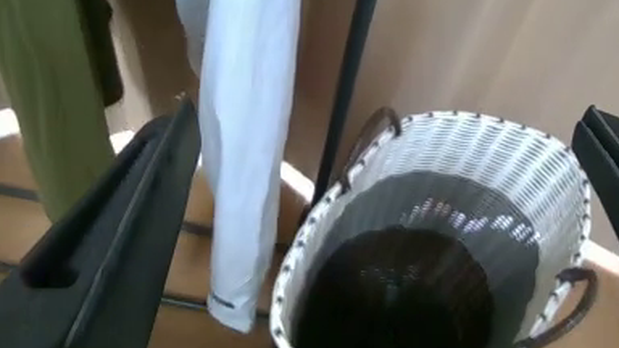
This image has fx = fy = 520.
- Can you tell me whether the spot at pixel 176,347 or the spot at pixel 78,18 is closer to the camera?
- Should be the spot at pixel 78,18.
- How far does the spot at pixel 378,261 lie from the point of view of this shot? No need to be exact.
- 106cm or so.
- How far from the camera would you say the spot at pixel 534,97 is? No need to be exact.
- Looks like 92cm.
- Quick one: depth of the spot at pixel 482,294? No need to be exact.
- I'd estimate 98cm.
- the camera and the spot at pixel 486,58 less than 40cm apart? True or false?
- False.
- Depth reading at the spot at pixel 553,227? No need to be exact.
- 81cm, roughly.
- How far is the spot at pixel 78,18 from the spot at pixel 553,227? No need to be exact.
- The distance is about 72cm.
